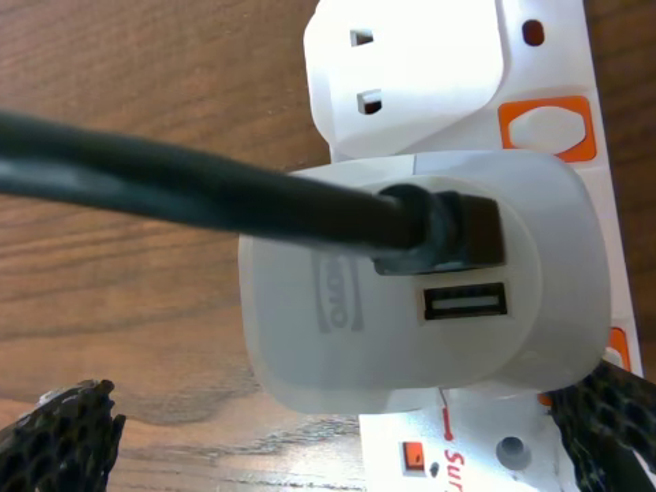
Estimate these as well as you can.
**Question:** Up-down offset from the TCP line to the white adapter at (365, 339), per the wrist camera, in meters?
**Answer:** Up by 0.023 m.

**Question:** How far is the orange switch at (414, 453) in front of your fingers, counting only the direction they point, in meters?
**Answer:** 0.006 m.

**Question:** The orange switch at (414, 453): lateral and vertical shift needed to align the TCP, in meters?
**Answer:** Right by 0.025 m; down by 0.021 m.

